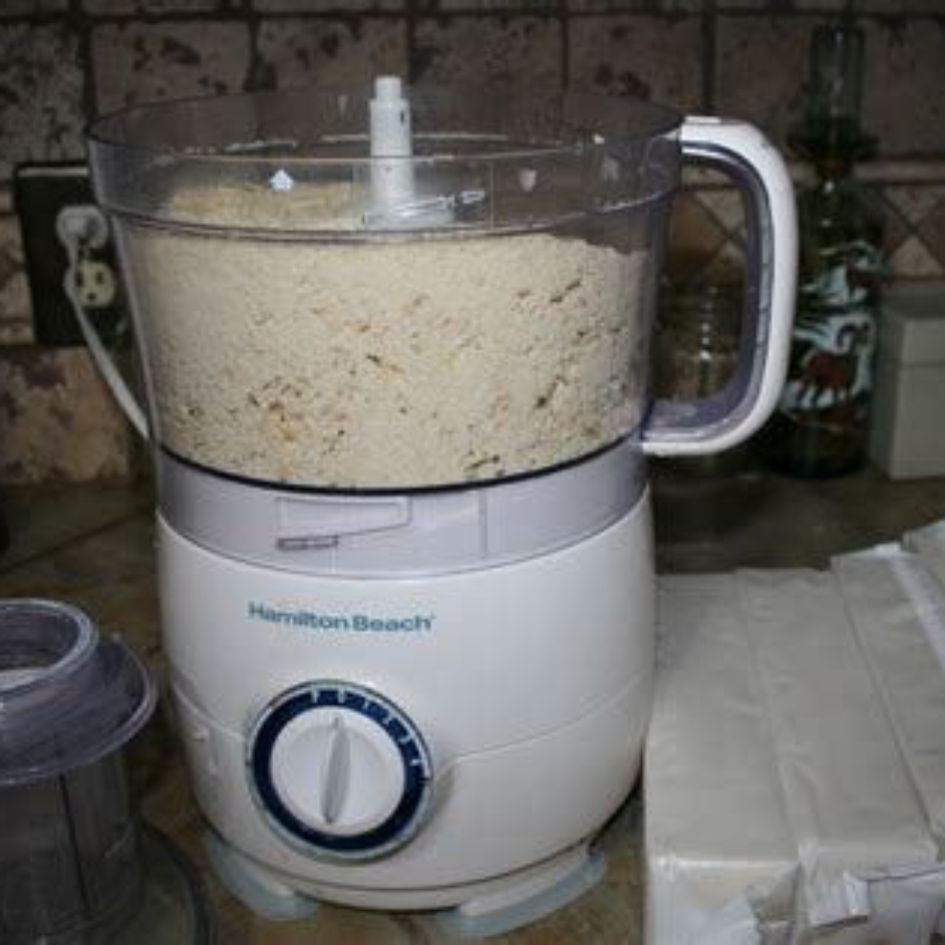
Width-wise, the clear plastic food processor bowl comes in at 19.5cm.
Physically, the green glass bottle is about 25.9cm in length.
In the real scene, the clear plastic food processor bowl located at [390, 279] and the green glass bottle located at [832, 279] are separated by 49.3cm, point to point.
